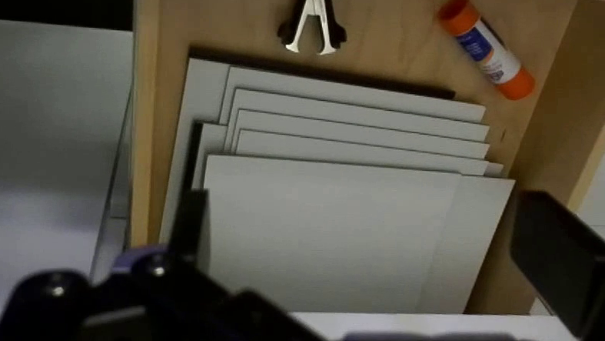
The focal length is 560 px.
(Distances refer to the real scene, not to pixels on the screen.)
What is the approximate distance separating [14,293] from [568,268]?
12.2 cm

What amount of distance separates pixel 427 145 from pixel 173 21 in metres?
0.241

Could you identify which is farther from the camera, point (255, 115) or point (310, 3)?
point (255, 115)

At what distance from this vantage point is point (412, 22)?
46.3 cm

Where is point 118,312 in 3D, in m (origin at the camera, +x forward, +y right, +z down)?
(0.110, -0.036, 0.028)

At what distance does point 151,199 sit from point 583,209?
1.841 feet

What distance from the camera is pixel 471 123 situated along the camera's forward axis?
0.505 meters

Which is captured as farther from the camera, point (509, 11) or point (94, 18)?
point (94, 18)

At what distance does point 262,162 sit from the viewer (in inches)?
18.73

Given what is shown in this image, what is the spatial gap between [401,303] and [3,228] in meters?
0.390

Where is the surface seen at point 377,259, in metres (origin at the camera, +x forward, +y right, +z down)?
(0.547, 0.070, 0.084)

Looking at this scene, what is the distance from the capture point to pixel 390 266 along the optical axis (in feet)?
1.819

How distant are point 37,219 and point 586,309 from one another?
49.9 cm

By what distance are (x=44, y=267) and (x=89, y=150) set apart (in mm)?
205

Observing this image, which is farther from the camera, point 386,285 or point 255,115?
point 386,285

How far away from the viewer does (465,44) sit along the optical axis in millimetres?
459

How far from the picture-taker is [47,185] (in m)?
0.568

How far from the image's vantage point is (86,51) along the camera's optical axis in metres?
0.902

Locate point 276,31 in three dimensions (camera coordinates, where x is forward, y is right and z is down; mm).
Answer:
(444, -21, -110)

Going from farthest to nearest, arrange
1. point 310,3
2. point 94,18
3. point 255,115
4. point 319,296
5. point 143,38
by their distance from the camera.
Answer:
point 94,18 → point 319,296 → point 255,115 → point 310,3 → point 143,38

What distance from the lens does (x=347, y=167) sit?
495 mm

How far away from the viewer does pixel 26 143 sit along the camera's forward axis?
2.062 feet

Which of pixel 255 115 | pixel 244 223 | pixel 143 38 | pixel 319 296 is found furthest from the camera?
pixel 319 296
